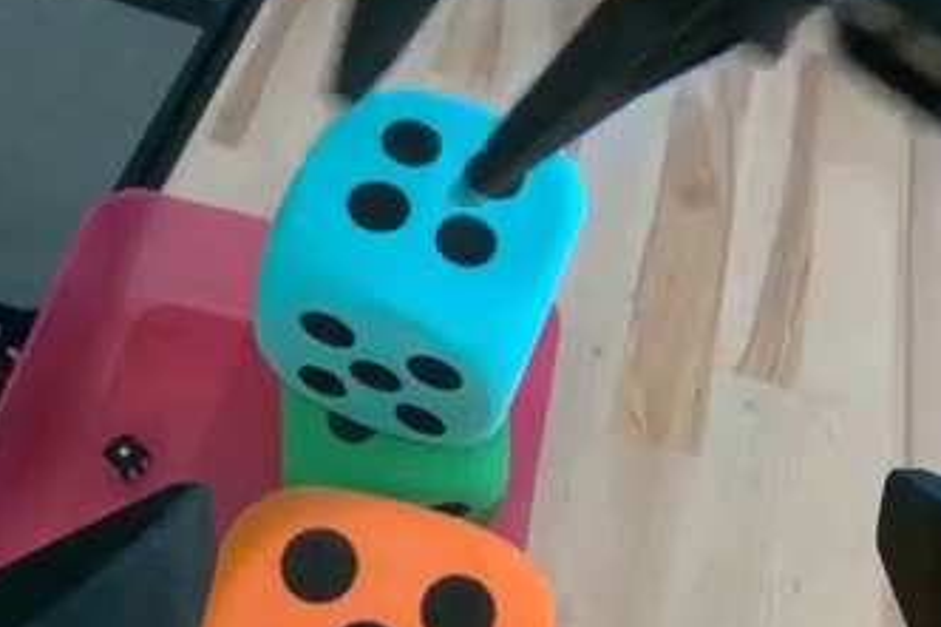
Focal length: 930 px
Which horizontal side of the green die seen at column 347, row 458 does the robot's hand occupy in the photo?
a: left
b: right
b: right
Toward which side of the picture must the teal die seen at column 415, row 265 be pushed to come into line with the gripper?
a: left
b: right
b: right
Ignoring horizontal offset, is the teal die seen at column 415, row 265 down or up from the green die seen at column 347, row 458 in the frame?
a: down
b: up
b: up
